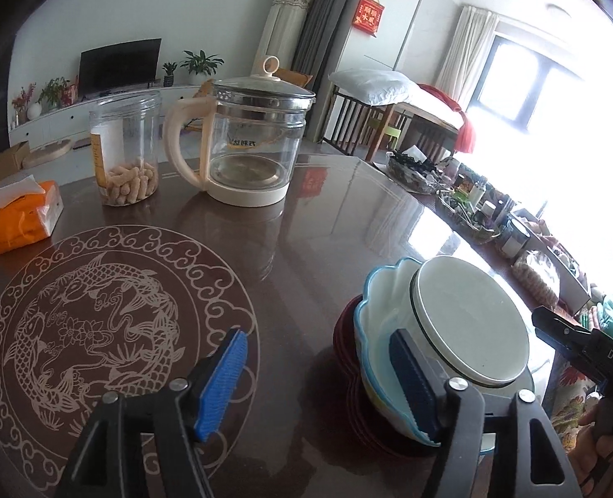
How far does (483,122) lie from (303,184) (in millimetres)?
3155

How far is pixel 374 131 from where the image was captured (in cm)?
204.7

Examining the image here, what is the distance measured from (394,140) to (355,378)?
91.12 inches

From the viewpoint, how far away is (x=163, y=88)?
1.834 m

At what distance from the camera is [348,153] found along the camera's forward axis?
2.125m

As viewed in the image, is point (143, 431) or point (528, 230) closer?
point (143, 431)

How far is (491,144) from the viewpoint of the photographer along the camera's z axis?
2.273 meters

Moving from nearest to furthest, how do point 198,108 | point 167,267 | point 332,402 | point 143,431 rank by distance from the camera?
point 143,431
point 332,402
point 167,267
point 198,108

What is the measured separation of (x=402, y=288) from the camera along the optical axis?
17.1cm

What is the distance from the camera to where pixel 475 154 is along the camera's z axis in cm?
247.5

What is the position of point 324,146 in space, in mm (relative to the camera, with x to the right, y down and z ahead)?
(170, -989, 2327)

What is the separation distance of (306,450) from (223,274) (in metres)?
0.194

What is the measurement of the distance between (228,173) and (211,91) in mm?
127

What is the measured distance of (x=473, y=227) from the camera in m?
0.601

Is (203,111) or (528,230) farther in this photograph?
(528,230)

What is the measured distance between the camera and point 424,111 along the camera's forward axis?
1.785 m

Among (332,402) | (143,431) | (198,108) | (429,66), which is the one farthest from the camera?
(429,66)

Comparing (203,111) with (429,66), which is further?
(429,66)

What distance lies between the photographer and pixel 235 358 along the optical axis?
9.6 centimetres

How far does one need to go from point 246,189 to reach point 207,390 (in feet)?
1.078

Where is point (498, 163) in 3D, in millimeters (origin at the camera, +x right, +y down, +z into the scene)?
(2231, -1057, 2256)

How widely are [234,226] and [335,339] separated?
21.4 centimetres

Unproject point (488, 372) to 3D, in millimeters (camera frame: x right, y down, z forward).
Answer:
(110, 73, 111)
